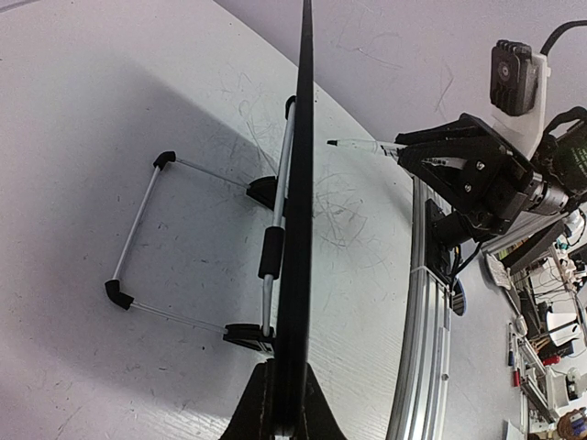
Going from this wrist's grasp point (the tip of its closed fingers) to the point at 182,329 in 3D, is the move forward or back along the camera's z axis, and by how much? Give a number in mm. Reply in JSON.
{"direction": "forward", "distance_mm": 133}

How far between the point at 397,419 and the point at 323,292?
0.184 meters

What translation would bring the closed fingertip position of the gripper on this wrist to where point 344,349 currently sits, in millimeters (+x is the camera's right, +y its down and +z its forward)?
(63, 95, 219)

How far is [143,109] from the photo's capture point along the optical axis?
30.9 centimetres

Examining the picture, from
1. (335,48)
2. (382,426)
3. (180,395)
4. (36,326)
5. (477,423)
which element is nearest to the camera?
(36,326)

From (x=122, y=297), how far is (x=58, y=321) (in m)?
0.054

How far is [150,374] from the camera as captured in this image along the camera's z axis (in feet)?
0.638

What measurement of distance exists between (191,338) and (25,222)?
0.164 metres

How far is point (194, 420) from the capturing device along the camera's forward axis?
0.637ft

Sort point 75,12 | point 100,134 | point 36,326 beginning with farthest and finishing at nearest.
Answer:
point 75,12 → point 100,134 → point 36,326

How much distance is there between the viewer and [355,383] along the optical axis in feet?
0.977

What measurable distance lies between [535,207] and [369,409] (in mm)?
270

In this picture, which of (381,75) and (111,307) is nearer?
(111,307)

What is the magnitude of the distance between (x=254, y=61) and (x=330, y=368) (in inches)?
19.09

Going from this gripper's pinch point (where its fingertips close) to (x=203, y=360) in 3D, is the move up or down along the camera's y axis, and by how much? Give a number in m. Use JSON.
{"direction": "down", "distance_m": 0.065}

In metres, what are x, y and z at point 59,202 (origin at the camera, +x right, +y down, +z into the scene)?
(-0.186, -0.010, 0.210)

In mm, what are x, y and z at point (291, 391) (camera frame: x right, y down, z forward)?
(1, 40, 62)

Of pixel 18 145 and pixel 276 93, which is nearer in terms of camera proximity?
pixel 18 145

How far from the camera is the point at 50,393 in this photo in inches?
5.66

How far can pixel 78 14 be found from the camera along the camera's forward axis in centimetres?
31.1

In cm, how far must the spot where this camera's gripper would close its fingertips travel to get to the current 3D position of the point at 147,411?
15.9

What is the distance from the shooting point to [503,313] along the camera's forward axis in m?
0.659

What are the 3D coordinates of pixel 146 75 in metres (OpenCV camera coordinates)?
(-0.172, -0.171, 0.334)

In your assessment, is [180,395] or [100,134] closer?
[180,395]

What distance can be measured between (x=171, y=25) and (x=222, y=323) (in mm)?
450

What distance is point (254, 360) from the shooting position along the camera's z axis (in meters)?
0.249

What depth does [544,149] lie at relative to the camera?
0.214 metres
